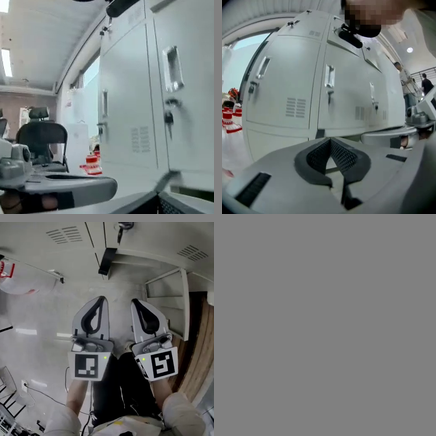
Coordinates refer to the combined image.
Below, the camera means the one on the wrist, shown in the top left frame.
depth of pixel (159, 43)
approx. 25.7 cm
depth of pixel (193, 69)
approx. 18.3 cm
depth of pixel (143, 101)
approx. 29.1 cm
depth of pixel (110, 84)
approx. 42.5 cm
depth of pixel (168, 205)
approx. 6.2 cm
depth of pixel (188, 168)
approx. 15.8 cm
